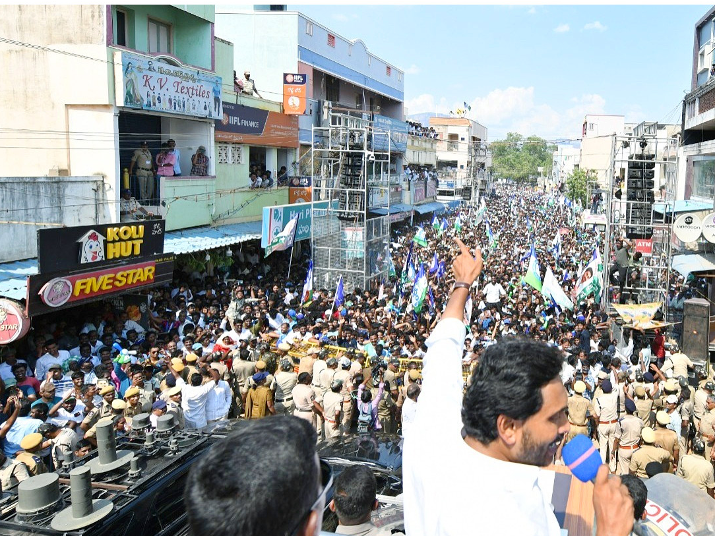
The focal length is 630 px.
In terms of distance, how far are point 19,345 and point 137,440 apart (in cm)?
699

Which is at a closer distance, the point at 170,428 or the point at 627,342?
the point at 170,428

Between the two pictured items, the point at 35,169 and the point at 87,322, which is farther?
the point at 35,169

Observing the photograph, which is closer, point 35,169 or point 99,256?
point 99,256

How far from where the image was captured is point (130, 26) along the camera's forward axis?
15.7 meters

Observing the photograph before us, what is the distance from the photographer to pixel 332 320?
43.4 ft

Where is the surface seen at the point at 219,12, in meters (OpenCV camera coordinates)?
(-5.64, -10.50, 26.09)

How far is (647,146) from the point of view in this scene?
51.9ft

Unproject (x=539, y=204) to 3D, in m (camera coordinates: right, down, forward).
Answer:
(15.05, -5.30, 52.61)

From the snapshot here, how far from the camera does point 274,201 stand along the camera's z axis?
72.2 ft

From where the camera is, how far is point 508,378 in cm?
181

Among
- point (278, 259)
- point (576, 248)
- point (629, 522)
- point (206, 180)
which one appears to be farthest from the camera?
point (576, 248)

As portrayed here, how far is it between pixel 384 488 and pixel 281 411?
4164 millimetres

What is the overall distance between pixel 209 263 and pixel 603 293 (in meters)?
10.1

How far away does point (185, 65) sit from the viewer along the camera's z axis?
53.2 feet

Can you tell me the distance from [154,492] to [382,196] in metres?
24.1

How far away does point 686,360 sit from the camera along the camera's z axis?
397 inches

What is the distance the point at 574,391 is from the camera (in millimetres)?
7889

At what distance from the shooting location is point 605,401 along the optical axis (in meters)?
7.58

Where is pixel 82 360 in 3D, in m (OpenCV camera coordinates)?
(-4.09, 1.37, 9.40)

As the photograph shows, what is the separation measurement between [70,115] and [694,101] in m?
15.9

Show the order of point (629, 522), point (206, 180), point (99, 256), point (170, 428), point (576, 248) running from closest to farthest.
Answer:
1. point (629, 522)
2. point (170, 428)
3. point (99, 256)
4. point (206, 180)
5. point (576, 248)

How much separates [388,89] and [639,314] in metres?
29.2
